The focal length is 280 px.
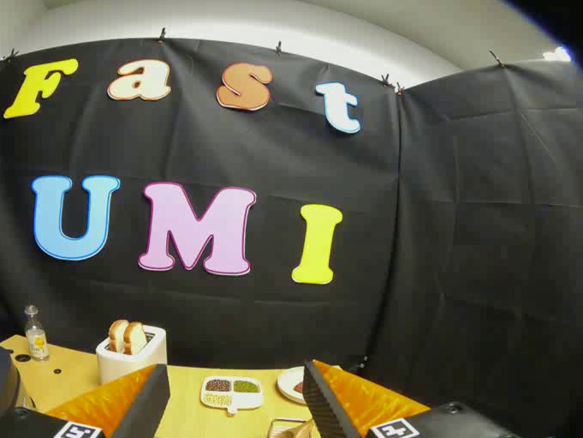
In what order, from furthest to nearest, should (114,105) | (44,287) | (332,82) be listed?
1. (332,82)
2. (114,105)
3. (44,287)

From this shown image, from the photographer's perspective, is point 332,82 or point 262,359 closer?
point 262,359

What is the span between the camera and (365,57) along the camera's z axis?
1.344 metres

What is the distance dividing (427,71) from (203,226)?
1903mm

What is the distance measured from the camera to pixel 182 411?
436mm

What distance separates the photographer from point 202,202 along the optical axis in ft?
2.735

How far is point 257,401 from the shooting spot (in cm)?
52.4

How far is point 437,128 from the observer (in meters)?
1.094

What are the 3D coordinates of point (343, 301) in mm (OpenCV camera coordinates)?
(209, 344, 989)

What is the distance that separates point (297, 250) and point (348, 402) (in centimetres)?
85.0

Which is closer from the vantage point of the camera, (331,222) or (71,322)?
(71,322)

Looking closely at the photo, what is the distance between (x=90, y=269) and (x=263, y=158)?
71.7 centimetres

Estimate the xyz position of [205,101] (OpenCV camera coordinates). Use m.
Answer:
(-0.284, -0.492, 0.881)

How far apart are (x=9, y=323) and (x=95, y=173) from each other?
717 millimetres

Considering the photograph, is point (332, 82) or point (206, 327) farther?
point (332, 82)

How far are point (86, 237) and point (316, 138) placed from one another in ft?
3.017

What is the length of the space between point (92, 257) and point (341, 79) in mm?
1361

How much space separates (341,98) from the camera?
3.749 ft

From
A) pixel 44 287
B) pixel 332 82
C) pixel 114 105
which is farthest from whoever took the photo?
pixel 332 82

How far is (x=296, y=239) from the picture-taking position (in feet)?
3.095

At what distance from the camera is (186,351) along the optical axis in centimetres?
74.8

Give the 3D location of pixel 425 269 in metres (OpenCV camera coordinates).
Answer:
(0.538, 0.206, 0.981)

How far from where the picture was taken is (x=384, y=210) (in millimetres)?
1125
